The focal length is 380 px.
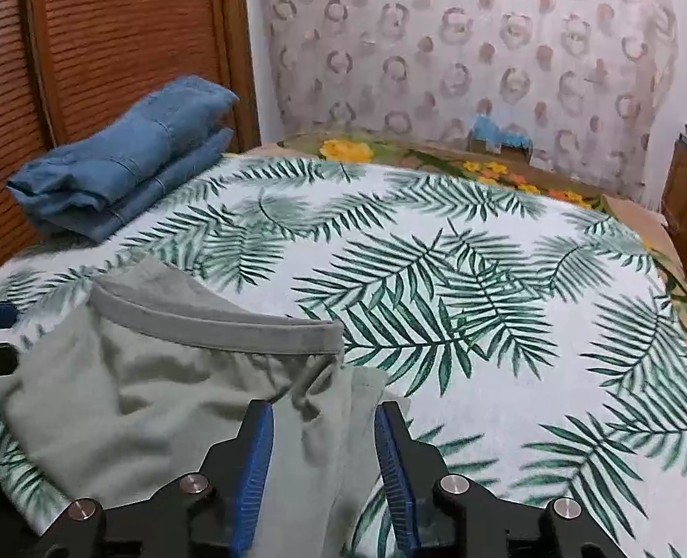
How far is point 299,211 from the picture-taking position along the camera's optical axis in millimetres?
384

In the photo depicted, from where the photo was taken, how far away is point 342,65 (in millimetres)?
2032

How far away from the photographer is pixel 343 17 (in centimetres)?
185.5

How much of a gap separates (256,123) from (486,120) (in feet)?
3.938

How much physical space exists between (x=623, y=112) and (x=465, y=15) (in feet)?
3.127

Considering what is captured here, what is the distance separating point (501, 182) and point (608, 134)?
106.7cm

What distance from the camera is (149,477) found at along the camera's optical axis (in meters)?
0.148

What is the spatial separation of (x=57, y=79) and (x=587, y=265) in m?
1.037

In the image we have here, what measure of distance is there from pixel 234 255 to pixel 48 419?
0.652ft

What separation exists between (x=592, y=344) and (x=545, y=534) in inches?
8.37

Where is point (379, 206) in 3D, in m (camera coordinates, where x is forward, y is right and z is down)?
(0.390, 0.036, -0.072)

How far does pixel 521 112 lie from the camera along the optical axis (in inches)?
72.49

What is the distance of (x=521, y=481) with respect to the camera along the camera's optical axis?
0.522ft

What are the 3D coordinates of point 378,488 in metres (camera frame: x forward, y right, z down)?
(0.159, 0.016, 0.092)

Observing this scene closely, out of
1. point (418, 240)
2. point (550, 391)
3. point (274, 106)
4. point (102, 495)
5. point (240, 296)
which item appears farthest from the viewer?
point (274, 106)

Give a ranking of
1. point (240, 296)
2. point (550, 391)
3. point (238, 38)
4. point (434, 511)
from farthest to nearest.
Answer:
point (238, 38) > point (240, 296) > point (550, 391) > point (434, 511)

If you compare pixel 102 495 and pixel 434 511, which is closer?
pixel 434 511

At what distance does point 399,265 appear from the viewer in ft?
0.992

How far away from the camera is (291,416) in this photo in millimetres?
176

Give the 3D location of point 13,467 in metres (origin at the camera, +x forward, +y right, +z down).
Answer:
(0.154, -0.196, 0.106)

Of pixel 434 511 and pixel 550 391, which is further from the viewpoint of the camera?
pixel 550 391

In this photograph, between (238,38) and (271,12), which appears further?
(271,12)

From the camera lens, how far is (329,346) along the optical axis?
198 millimetres
